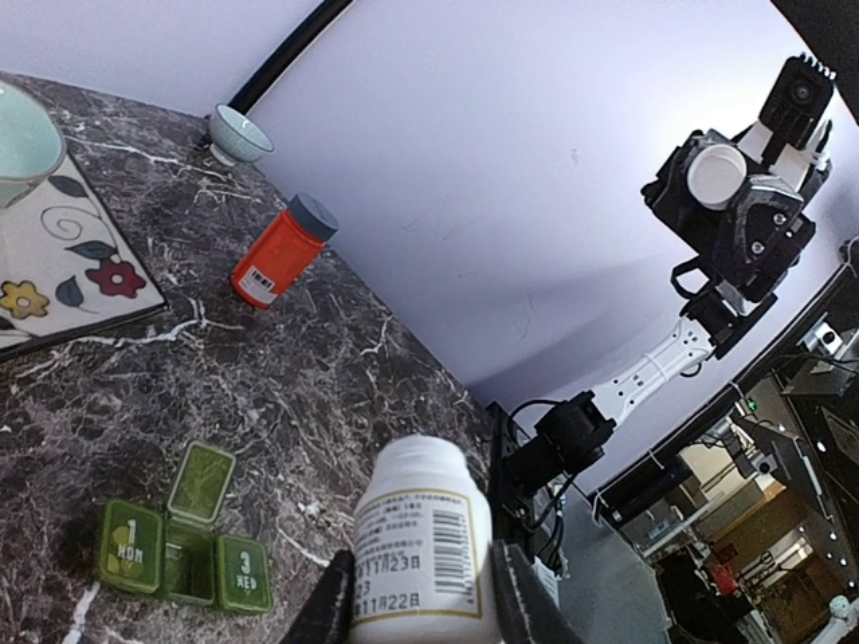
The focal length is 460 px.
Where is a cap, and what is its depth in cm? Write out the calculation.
Position in the image: (312, 215)
Edge pixels: (293, 199), (332, 234)
Size in the image = √((332 − 293)² + (234 − 199)²) = 52 px
Actual size ≈ 4.7 cm
Depth = focal length × actual size ÷ size in the image = 460 × 4.7 ÷ 52 = 41.6 cm
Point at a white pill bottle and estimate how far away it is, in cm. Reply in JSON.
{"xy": [422, 513], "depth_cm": 8.9}
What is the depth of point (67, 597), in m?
0.13
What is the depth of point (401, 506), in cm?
9.1
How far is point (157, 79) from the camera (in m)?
0.55
